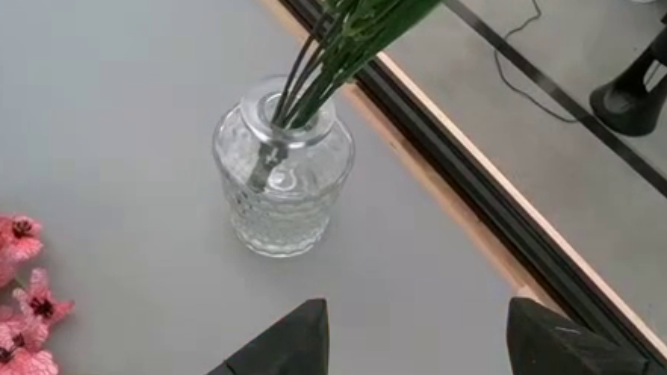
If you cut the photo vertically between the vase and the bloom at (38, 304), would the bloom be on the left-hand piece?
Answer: Yes
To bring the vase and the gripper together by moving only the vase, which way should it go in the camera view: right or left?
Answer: Right
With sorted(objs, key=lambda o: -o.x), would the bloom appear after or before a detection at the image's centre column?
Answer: After
